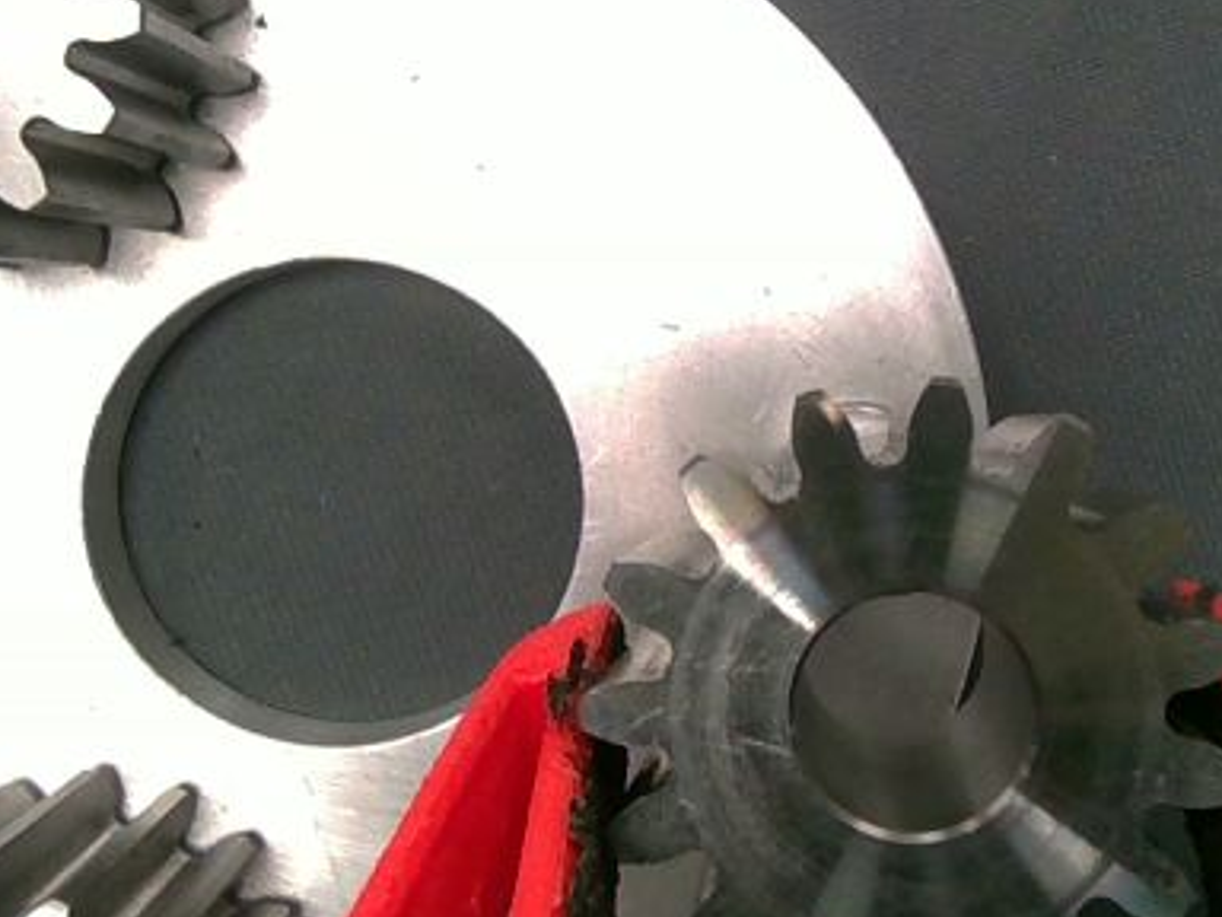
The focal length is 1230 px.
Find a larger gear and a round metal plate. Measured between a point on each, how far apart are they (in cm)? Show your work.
Larger gear: at (927, 829), depth ≈ 7.4 cm
Round metal plate: at (526, 100), depth ≈ 12.6 cm
Gap across the image ≈ 6.5 cm
Depth gap = 12.6 - 7.4 = 5.2 cm
Total distance = √(gap across the image² + depth gap²) = √(6.5² + 5.2²) = 8.3 cm
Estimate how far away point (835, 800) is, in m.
0.07
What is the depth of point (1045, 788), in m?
0.07
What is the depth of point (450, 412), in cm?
13.2
